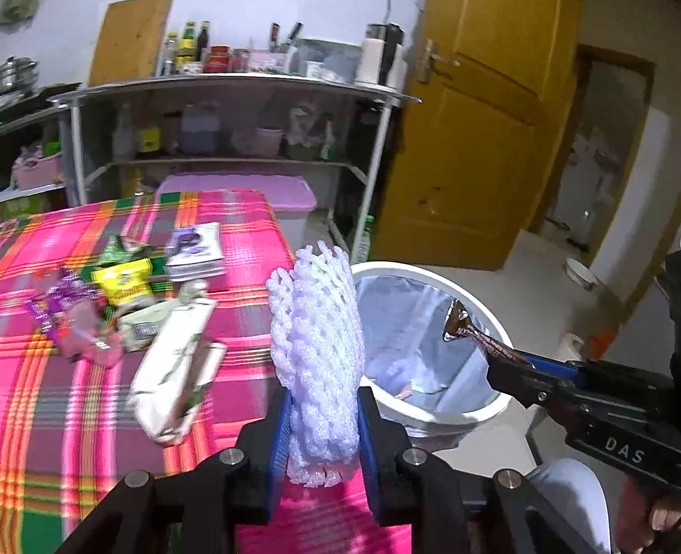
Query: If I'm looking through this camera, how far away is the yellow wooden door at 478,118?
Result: Estimated at 110.2 centimetres.
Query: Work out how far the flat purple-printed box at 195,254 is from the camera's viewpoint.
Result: 25.5 centimetres from the camera.
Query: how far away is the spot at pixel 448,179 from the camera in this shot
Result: Roughly 124.5 centimetres from the viewpoint.
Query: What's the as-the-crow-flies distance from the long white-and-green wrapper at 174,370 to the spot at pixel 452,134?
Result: Roughly 128.0 centimetres in a straight line.
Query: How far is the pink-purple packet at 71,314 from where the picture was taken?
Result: 16.5 centimetres or so.
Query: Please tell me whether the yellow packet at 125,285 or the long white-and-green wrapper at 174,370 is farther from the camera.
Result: The yellow packet is the more distant one.
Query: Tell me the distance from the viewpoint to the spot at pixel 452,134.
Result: Around 112.9 centimetres.
